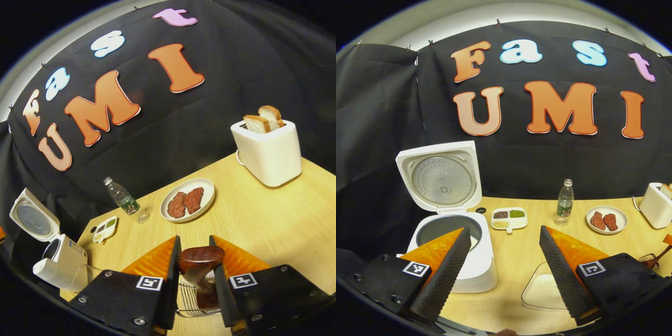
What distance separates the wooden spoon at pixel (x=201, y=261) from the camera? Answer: 79 mm
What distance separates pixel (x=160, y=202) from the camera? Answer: 636 mm
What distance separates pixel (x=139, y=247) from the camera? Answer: 428 mm
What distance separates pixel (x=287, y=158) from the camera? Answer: 261 mm
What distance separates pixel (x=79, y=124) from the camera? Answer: 694 mm
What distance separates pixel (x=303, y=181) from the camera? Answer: 262 mm
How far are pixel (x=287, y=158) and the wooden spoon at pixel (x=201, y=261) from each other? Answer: 324 mm
